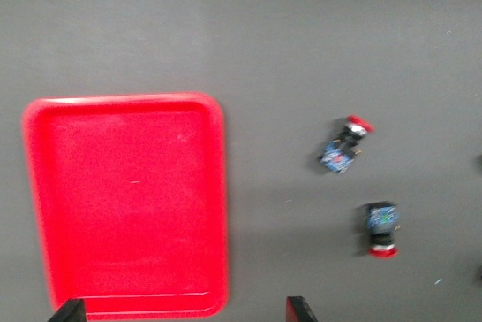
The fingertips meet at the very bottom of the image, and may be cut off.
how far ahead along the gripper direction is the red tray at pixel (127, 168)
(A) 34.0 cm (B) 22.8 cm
A
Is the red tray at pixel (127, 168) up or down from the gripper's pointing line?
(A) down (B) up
B
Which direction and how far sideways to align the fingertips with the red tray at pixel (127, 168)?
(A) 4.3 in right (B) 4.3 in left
B
